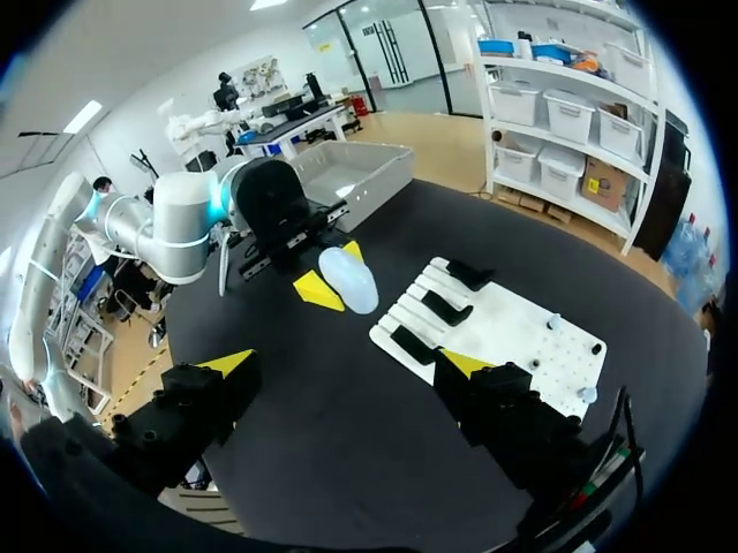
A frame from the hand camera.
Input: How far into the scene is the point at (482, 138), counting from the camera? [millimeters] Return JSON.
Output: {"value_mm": 2132}
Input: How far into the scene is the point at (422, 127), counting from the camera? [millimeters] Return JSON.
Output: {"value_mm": 2735}
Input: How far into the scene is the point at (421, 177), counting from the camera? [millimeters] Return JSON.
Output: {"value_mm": 1919}
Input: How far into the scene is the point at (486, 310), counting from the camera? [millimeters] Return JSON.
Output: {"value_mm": 272}
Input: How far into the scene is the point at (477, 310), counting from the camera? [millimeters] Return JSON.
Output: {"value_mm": 277}
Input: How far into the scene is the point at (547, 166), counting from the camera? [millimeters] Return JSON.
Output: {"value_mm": 1022}
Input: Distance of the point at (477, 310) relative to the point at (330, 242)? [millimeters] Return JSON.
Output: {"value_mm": 199}
